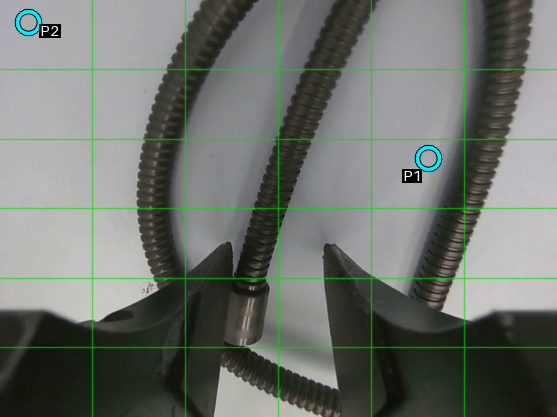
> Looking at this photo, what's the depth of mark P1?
around 0.137 metres
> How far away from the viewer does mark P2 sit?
around 0.131 metres
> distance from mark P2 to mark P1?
around 0.166 metres
